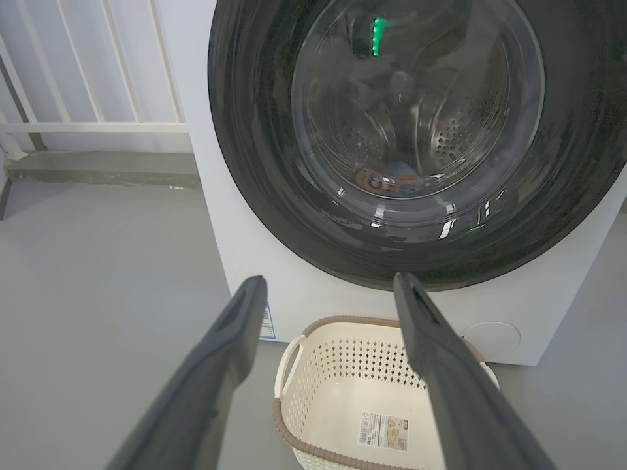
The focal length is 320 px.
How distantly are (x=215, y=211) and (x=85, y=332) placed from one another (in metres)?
0.462

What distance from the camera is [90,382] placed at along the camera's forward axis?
0.596m

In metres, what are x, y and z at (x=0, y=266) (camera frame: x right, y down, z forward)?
(-0.846, 0.084, 0.903)

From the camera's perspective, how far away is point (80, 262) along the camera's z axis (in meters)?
0.895

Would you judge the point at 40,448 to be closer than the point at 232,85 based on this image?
No

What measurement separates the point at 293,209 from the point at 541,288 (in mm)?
376

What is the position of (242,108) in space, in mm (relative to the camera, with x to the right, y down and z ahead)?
(-79, -142, 365)

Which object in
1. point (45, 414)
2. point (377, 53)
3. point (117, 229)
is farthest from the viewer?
point (117, 229)

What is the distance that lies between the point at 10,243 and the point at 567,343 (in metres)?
1.468

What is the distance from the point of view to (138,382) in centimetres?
59.0

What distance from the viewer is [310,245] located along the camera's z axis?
0.442 metres

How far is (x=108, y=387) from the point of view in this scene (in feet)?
1.916

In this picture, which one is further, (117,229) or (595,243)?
(117,229)

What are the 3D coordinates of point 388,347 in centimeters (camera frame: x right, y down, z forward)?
(12.4, 18.8, 52.5)

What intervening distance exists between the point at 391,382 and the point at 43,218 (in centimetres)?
123.0

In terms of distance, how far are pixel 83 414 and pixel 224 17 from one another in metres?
0.630

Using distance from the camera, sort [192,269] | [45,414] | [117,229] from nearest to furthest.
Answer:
1. [45,414]
2. [192,269]
3. [117,229]

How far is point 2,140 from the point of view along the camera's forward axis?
135.1 centimetres

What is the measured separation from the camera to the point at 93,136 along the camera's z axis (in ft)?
4.463

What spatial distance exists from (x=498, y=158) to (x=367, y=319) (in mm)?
305

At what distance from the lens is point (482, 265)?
0.393 meters

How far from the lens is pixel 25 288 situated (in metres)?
0.819
